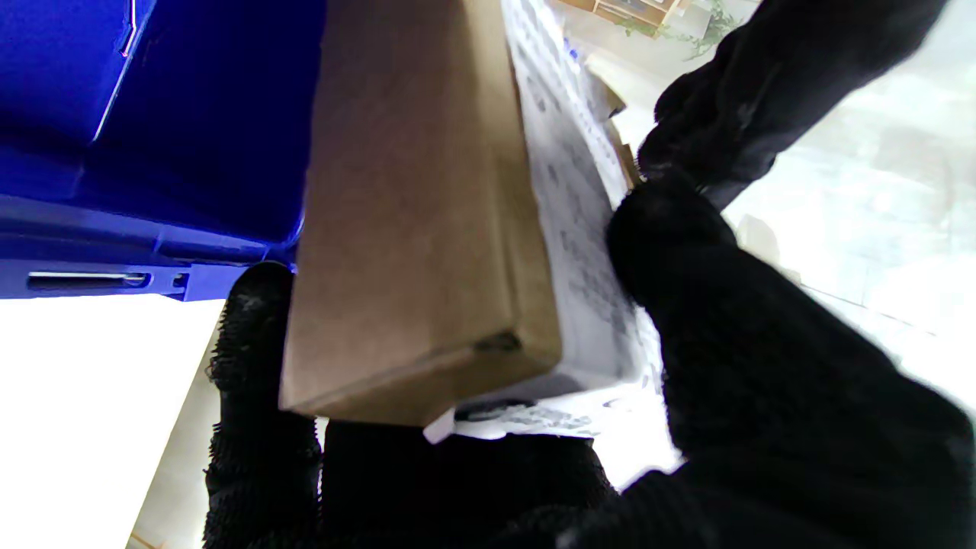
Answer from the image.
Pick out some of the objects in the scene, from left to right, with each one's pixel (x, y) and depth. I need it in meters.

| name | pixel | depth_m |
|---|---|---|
| blue plastic bin | [161, 147] | 0.240 |
| green plant | [721, 23] | 0.705 |

